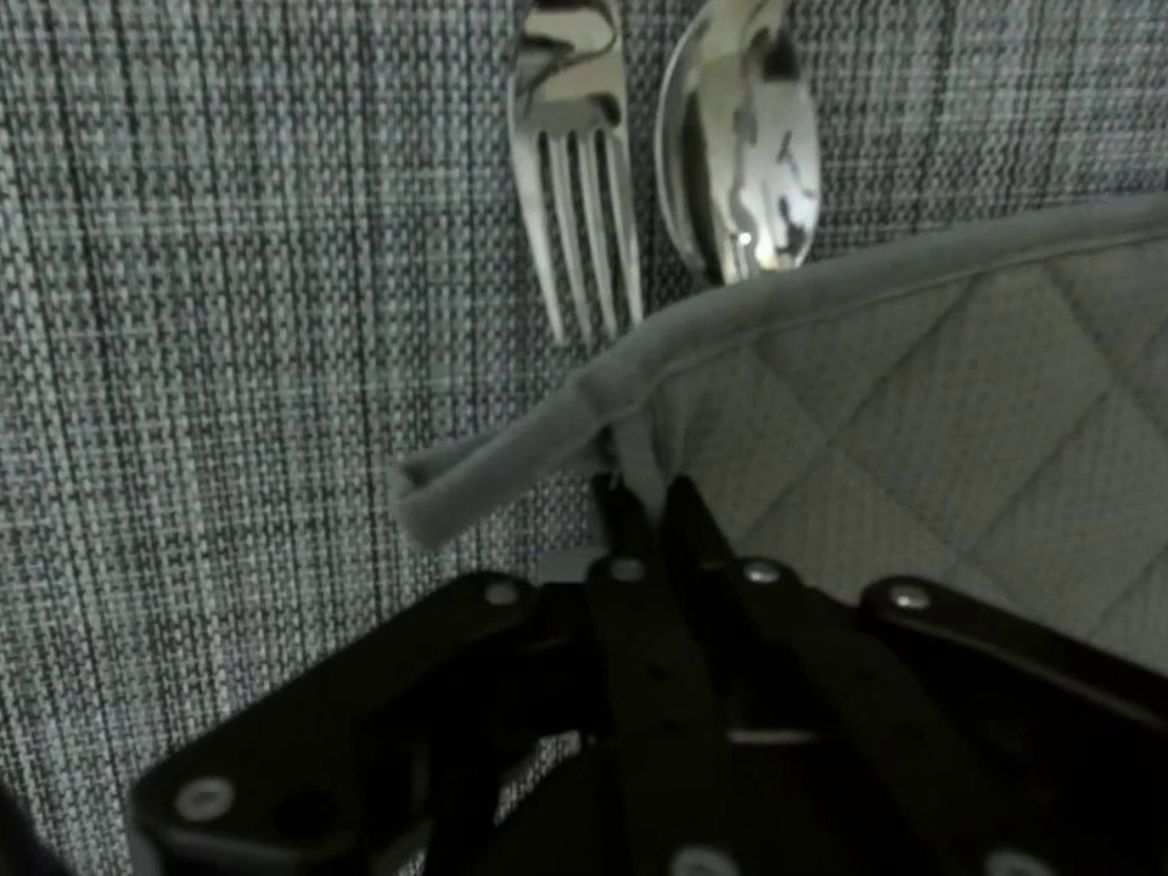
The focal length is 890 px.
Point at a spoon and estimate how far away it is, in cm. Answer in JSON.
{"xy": [741, 145], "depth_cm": 16.3}
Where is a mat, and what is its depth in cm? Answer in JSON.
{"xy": [983, 439], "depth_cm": 20.1}
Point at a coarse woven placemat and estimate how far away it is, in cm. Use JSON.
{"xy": [153, 315], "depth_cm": 15.5}
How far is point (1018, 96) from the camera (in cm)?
18.0
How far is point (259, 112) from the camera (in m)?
0.148
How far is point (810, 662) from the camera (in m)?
0.099
